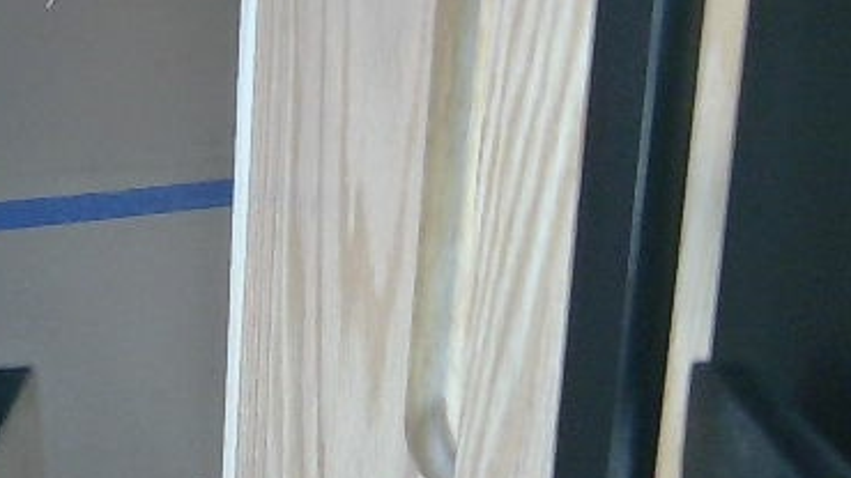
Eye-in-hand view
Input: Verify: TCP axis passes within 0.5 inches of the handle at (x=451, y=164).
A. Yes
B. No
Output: B.
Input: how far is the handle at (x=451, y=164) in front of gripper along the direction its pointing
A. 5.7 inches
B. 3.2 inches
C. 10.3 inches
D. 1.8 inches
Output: B.
